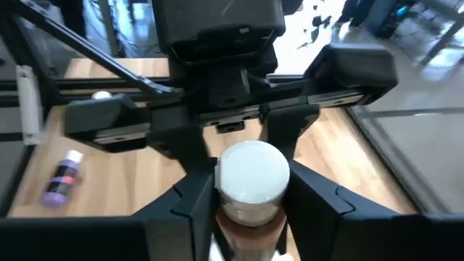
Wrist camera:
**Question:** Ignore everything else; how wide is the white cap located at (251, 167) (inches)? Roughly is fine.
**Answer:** 1in.

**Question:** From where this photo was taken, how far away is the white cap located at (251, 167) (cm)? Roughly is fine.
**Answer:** 9cm.

